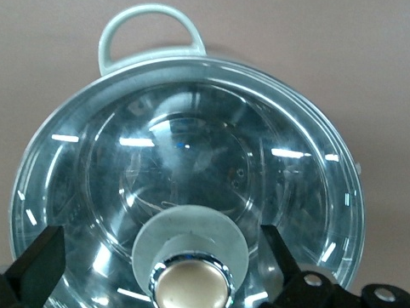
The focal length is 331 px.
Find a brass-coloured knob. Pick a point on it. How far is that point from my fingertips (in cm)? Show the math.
Where the fingertips would meet: at (162, 232), depth ≈ 16.4 cm
Brass-coloured knob: at (190, 286), depth ≈ 16.6 cm
Ahead = object depth - fingertip depth = 16.6 - 16.4 = 0.2 cm
Right of the fingertips ≈ 1.4 cm
Down from the fingertips ≈ 2.8 cm
Distance = sqrt(ahead^2 + right^2 + down^2) = sqrt(0.2^2 + 1.4^2 + 2.8^2) = 3.1 cm
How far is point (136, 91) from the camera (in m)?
0.23
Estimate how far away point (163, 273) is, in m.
0.17
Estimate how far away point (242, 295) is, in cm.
22.7
